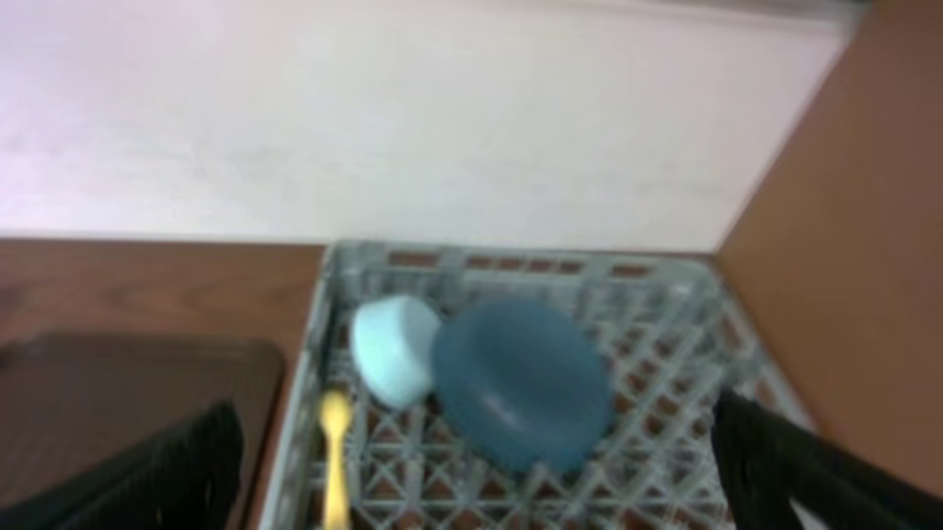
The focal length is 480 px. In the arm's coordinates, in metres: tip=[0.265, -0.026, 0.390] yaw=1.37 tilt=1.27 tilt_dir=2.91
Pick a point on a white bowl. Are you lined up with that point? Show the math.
White bowl: pixel (398, 323)
Going straight down, the gripper lands: below the picture
Gap right in the picture ≈ -0.040 m
Gap up in the picture ≈ 0.262 m
Picture right, in the arm's axes = (cos(yaw), sin(yaw)) = (cos(1.37), sin(1.37)) = (0.199, 0.980)
Picture up, in the arm's axes = (-sin(yaw), cos(yaw)) = (-0.980, 0.199)
Move = gap right × picture right + gap up × picture up = -0.040 × (0.199, 0.980) + 0.262 × (-0.980, 0.199) = (-0.265, 0.013) m
Target = tip + move = (0.265, -0.026) + (-0.265, 0.013) = (0.000, -0.013) m
Length of the move = √((-0.265)² + 0.013²) = 0.265 m
Lined up (within 0.02 m)? 0.265 ≥ 0.02, so no
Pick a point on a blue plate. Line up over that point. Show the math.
Blue plate: pixel (519, 367)
Going straight down, the gripper lands: below the picture
Gap right in the picture ≈ 0.078 m
Gap up in the picture ≈ 0.227 m
Picture right, in the arm's axes = (cos(yaw), sin(yaw)) = (cos(1.37), sin(1.37)) = (0.199, 0.980)
Picture up, in the arm's axes = (-sin(yaw), cos(yaw)) = (-0.980, 0.199)
Move = gap right × picture right + gap up × picture up = 0.078 × (0.199, 0.980) + 0.227 × (-0.980, 0.199) = (-0.207, 0.122) m
Target = tip + move = (0.265, -0.026) + (-0.207, 0.122) = (0.058, 0.096) m
Length of the move = √((-0.207)² + 0.122²) = 0.240 m
Lined up to begin with (within 0.02 m)? 0.240 ≥ 0.02, so no
